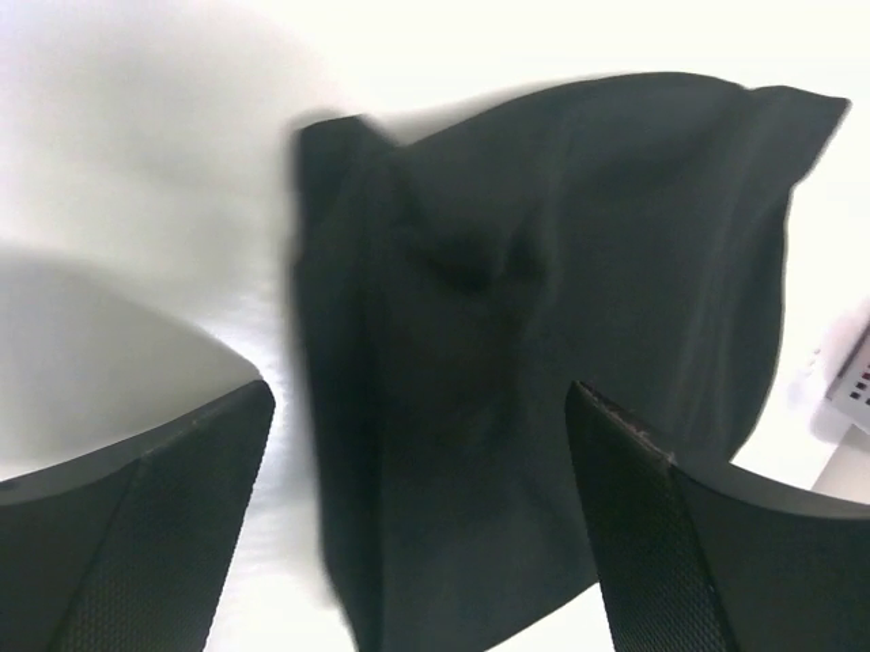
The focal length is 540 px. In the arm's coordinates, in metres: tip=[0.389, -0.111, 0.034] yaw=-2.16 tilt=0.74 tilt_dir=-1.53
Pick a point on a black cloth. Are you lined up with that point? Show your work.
Black cloth: at (587, 231)
Going straight down, the gripper lands at: (395, 376)
Gap right in the image ≈ 0.075 m
Gap up in the image ≈ 0.031 m
Image right, in the arm's axes = (cos(yaw), sin(yaw)) = (cos(-2.16), sin(-2.16)) = (-0.556, -0.831)
Image up, in the arm's axes = (-sin(yaw), cos(yaw)) = (0.831, -0.556)
Move = gap right × image right + gap up × image up = 0.075 × (-0.556, -0.831) + 0.031 × (0.831, -0.556) = (-0.016, -0.080) m
New position = tip + move = (0.389, -0.111) + (-0.016, -0.080) = (0.373, -0.191) m
Distance to move = √((-0.016)² + (-0.080)²) = 0.082 m
Lined up (within 0.02 m)? 0.082 ≥ 0.02, so no
